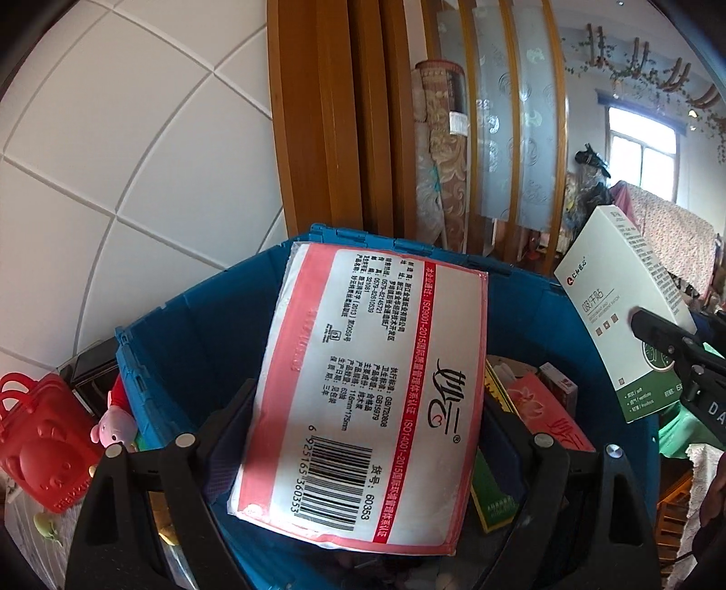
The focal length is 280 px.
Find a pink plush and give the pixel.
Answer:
[114, 422]

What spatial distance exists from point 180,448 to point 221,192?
2.190 ft

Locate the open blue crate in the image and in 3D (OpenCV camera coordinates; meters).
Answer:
[190, 326], at (-0.244, 0.029, 0.344)

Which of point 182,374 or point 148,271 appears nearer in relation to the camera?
point 182,374

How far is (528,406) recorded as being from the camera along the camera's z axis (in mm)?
207

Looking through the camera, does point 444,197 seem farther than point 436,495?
Yes

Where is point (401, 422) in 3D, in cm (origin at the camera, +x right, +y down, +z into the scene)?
(1.3, 3.8, 8.6)

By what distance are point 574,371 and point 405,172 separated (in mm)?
751

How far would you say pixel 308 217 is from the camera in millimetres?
666

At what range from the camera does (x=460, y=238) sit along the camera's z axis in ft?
3.59

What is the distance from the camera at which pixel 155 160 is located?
42.3cm

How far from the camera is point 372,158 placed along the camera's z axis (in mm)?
694

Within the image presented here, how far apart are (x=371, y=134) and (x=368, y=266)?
71.1 centimetres

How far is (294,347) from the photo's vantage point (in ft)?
0.32

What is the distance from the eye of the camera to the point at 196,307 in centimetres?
34.9

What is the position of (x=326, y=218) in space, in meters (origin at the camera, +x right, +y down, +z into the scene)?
(-0.092, -0.230, 0.706)

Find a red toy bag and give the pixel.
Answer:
(36, 445)

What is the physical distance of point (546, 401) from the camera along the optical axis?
0.670 feet

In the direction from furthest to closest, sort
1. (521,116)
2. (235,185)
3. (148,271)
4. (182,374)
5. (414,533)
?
(521,116) > (235,185) > (148,271) > (182,374) > (414,533)

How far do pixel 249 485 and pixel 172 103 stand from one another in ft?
2.33
